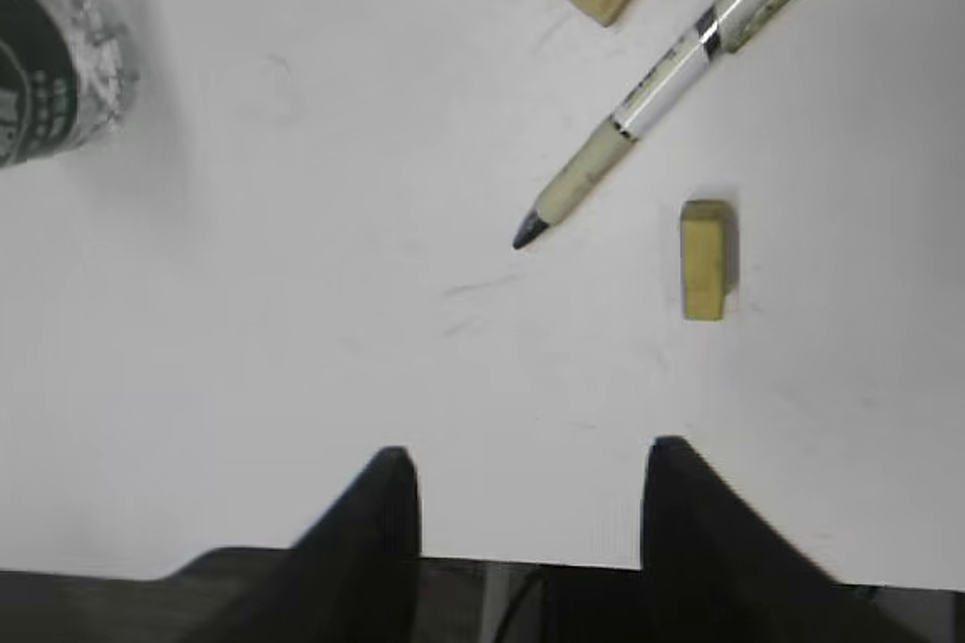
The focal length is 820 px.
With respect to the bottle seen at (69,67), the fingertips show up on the right side of the frame.
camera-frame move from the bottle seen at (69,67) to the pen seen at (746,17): 19.8 cm to the right, 0.4 cm up and 3.0 cm back
